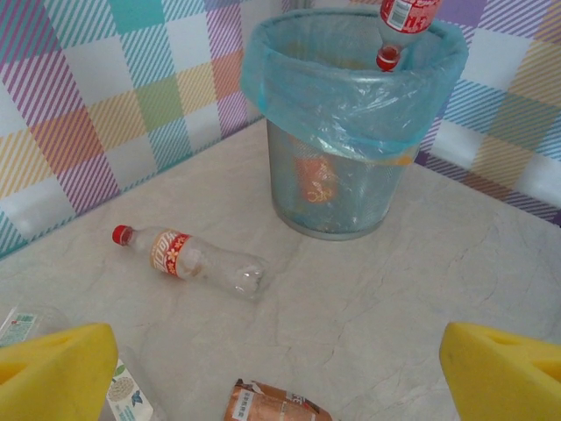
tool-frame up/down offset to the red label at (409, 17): Up by 10 cm
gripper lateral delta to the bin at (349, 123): Right by 8 cm
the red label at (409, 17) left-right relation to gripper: Right
